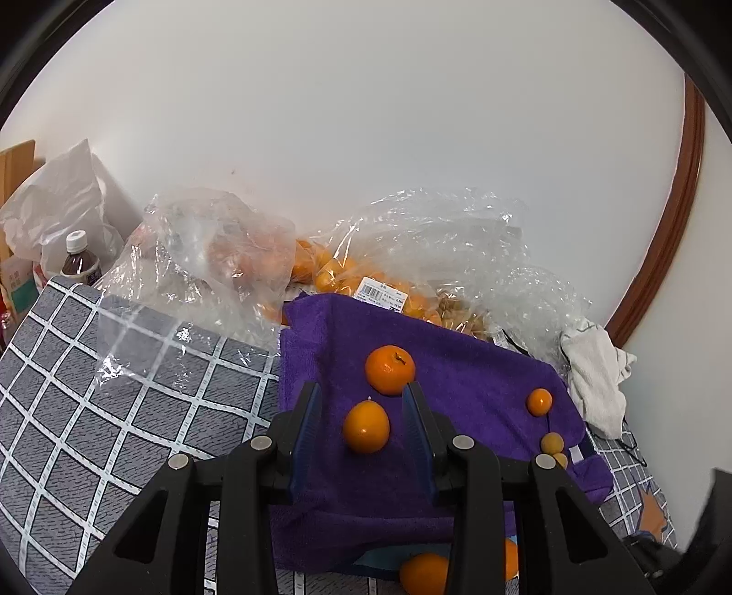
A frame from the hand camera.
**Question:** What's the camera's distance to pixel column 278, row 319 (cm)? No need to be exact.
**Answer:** Roughly 23 centimeters.

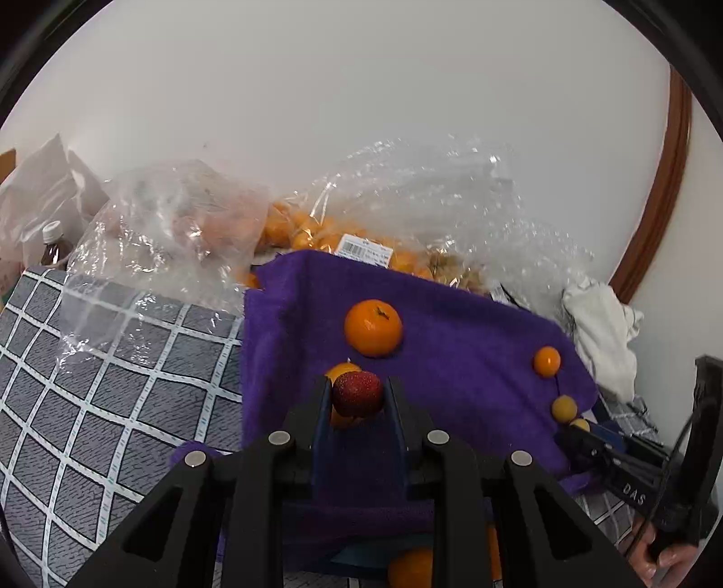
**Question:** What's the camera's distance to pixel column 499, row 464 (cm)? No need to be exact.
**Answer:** Roughly 7 centimeters.

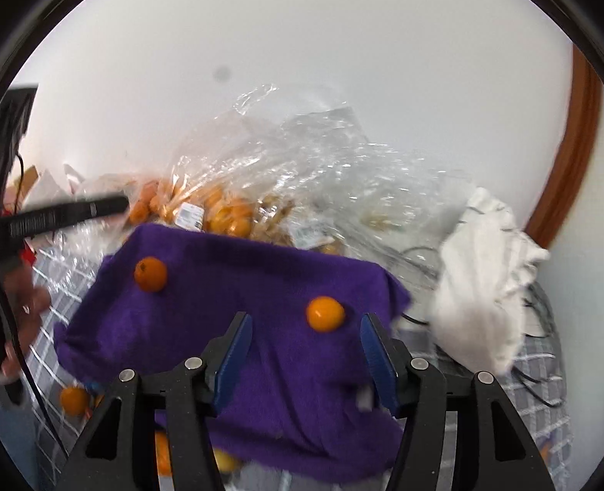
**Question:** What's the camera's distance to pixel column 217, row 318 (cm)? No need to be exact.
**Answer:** Roughly 23 centimeters.

